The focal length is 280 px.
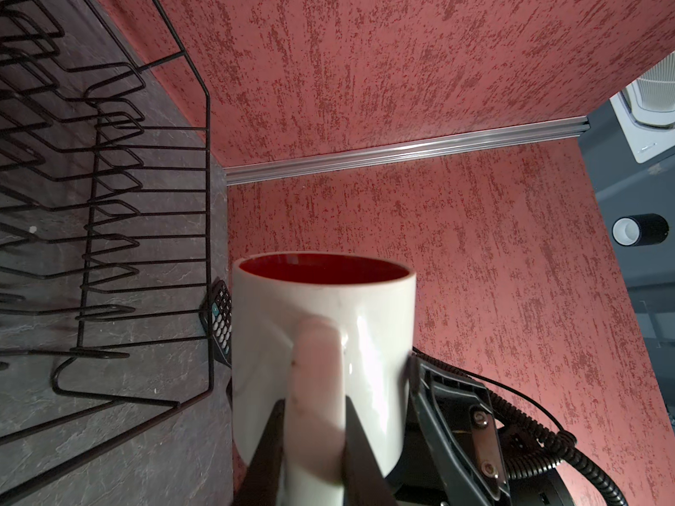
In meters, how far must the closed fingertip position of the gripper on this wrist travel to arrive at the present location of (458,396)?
0.088

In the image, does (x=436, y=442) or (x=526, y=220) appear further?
(x=526, y=220)

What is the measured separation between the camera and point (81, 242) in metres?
0.258

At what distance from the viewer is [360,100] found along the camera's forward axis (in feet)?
1.913

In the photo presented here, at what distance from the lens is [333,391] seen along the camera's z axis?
0.237 feet

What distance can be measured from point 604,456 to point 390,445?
2.748ft

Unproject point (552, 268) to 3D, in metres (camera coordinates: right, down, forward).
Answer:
(0.512, 0.036, 0.739)

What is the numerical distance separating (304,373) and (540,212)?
0.871m

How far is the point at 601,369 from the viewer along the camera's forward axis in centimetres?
69.5

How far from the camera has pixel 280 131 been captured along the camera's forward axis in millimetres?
636

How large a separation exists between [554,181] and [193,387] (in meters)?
0.934

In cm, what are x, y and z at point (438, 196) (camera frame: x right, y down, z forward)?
(25.8, -13.8, 77.3)

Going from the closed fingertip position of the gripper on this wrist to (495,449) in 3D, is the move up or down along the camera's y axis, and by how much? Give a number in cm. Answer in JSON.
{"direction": "down", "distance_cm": 3.8}

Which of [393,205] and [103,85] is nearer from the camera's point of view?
[103,85]

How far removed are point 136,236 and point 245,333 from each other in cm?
33.2

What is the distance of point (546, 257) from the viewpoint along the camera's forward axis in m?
0.744

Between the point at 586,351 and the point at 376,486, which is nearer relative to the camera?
the point at 376,486

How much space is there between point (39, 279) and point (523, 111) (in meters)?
0.905

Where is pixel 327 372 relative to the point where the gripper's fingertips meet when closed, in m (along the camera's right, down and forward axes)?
(0.007, -0.021, -0.020)

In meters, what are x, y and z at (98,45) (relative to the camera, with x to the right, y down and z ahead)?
(-0.279, -0.226, 0.305)

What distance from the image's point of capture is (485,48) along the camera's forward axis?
1.674 feet

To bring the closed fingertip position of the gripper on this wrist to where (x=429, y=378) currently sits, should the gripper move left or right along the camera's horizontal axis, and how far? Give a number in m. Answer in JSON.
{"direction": "right", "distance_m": 0.048}

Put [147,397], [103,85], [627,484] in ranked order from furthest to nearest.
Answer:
[627,484], [147,397], [103,85]

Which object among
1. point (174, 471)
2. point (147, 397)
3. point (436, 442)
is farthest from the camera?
point (174, 471)

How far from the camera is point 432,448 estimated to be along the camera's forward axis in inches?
4.52

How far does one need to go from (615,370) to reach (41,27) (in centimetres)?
109.0

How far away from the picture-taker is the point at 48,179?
230 millimetres
